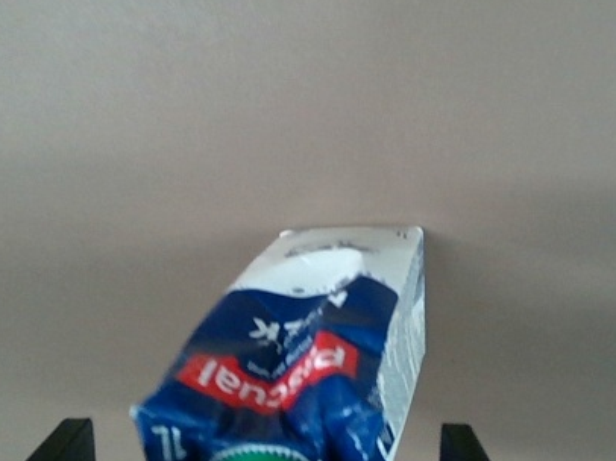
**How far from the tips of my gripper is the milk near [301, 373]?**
approximately 1.0 in

